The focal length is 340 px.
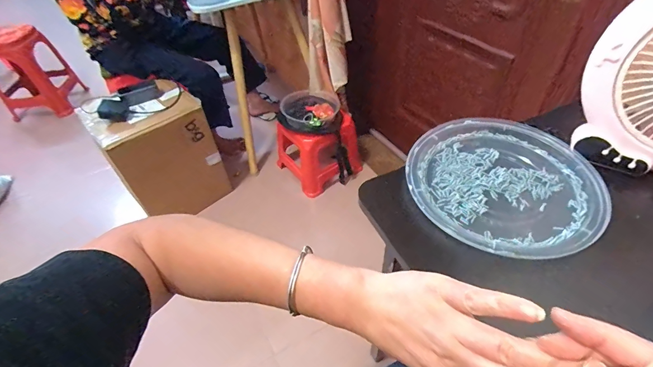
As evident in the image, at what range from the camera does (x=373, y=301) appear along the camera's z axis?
0.819ft

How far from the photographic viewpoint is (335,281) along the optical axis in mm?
261

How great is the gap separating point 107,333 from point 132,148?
1.225m

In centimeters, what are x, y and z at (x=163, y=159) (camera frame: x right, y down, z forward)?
(-65.8, -9.6, 136.5)

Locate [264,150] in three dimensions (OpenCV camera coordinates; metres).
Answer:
(-0.320, -0.169, 1.748)

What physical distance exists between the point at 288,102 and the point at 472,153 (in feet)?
3.690

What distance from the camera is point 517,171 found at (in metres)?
0.467

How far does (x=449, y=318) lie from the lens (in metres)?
0.218

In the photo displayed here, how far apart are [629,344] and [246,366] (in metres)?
1.112

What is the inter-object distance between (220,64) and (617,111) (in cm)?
190.2

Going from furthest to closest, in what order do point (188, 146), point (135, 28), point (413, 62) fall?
point (135, 28) → point (413, 62) → point (188, 146)

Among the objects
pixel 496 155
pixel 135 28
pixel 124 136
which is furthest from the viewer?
pixel 135 28

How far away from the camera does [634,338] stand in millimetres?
169

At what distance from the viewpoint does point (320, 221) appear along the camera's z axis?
153.2 cm

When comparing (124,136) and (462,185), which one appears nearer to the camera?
(462,185)

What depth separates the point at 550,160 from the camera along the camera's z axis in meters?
0.478

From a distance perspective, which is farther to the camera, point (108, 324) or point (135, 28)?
point (135, 28)

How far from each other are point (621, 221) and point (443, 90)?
3.344 ft

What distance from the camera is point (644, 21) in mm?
393

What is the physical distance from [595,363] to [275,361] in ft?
3.453

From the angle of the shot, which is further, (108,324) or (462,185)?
(462,185)

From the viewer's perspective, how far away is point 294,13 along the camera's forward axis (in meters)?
1.760

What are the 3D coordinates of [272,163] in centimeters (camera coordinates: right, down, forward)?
(-27.0, -9.9, 169.1)
